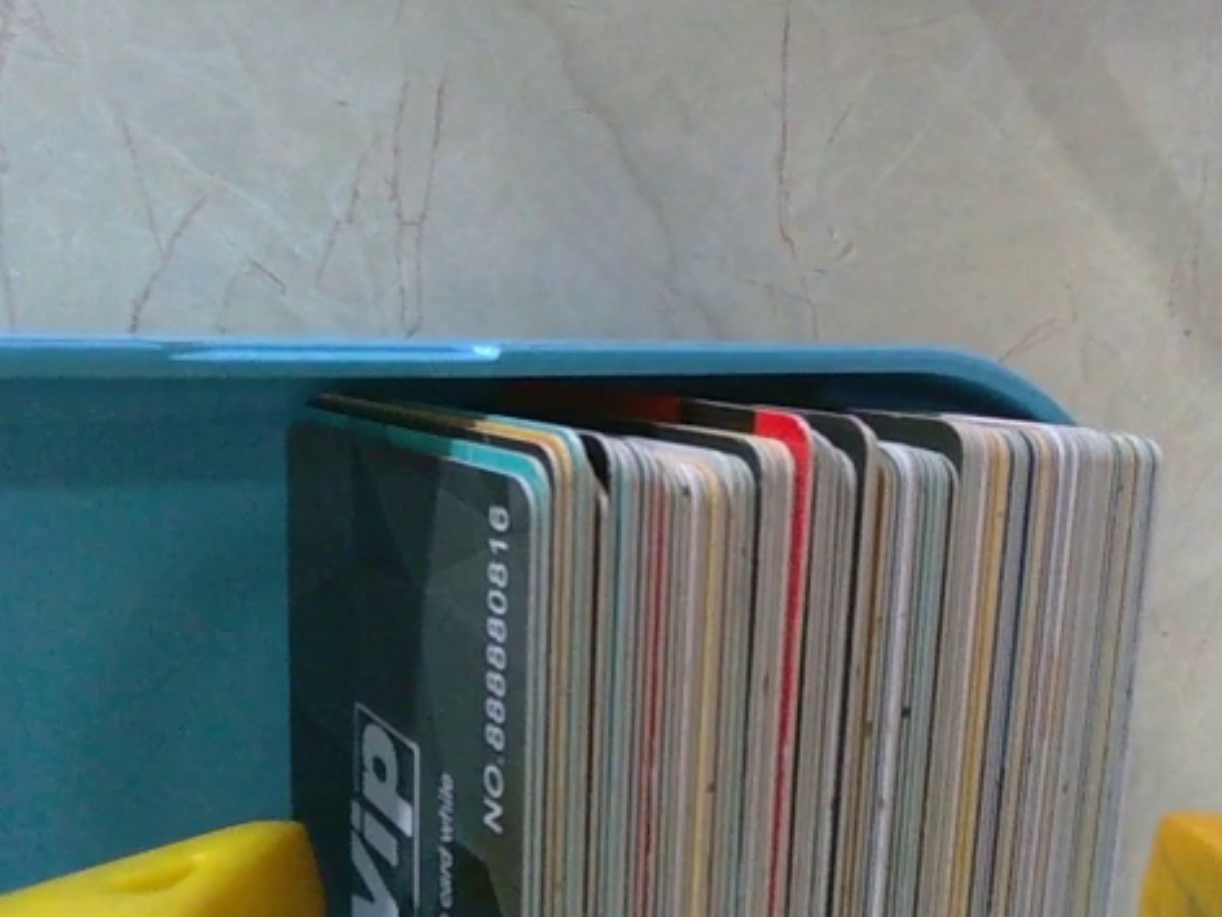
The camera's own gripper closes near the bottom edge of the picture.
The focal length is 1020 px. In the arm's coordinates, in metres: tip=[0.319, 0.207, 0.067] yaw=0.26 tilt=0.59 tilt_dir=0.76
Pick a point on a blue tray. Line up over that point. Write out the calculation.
Blue tray: at (81, 545)
Spot straight below the gripper: (732, 879)
Gap right in the image ≈ -0.050 m
Gap up in the image ≈ 0.027 m
Image right, in the arm's axes = (cos(yaw), sin(yaw)) = (cos(0.26), sin(0.26)) = (0.966, 0.257)
Image up, in the arm's axes = (-sin(yaw), cos(yaw)) = (-0.257, 0.966)
Move = gap right × image right + gap up × image up = -0.050 × (0.966, 0.257) + 0.027 × (-0.257, 0.966) = (-0.055, 0.013) m
Goal = tip + move = (0.319, 0.207) + (-0.055, 0.013) = (0.264, 0.220) m
Distance to move = √((-0.055)² + 0.013²) = 0.057 m
Already lined up (within 0.02 m)? 0.057 ≥ 0.02, so no
